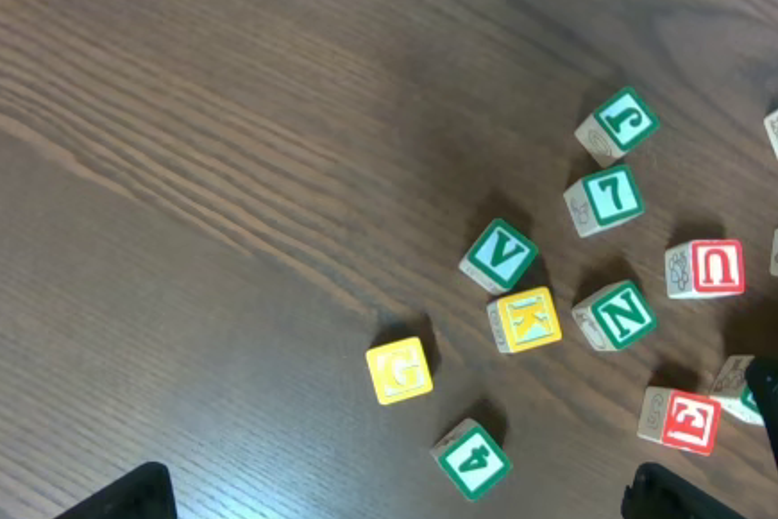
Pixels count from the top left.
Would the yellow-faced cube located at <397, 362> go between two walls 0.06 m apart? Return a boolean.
true
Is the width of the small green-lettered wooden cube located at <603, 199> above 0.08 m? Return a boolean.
false
